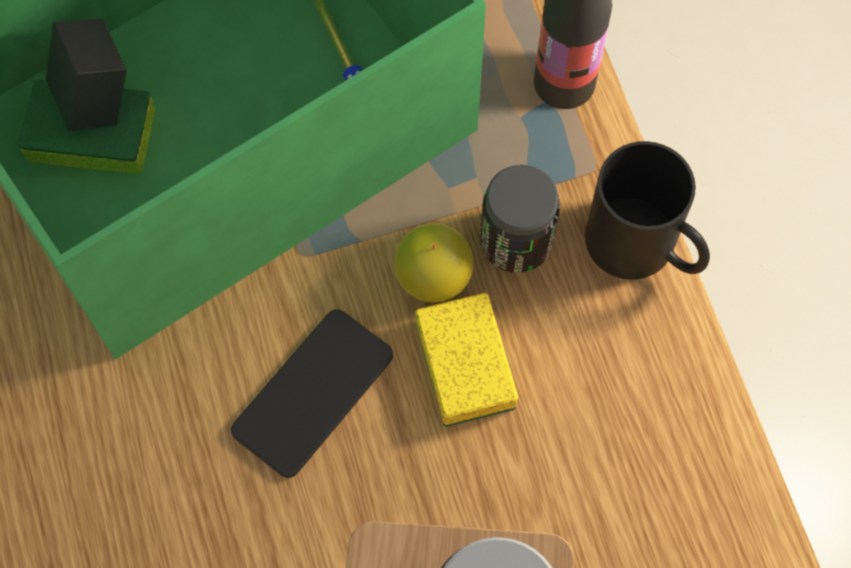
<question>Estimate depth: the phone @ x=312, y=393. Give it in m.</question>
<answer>1.29 m</answer>
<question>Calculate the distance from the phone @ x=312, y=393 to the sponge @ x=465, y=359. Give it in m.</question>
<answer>0.14 m</answer>
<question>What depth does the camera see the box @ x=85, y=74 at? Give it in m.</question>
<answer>1.29 m</answer>
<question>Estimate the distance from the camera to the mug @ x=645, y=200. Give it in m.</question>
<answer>1.36 m</answer>
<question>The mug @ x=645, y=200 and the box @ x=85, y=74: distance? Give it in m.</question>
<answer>0.52 m</answer>
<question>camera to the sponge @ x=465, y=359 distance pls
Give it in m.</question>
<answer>1.28 m</answer>
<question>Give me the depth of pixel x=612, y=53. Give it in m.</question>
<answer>2.17 m</answer>
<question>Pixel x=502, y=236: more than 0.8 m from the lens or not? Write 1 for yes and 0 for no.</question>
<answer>1</answer>
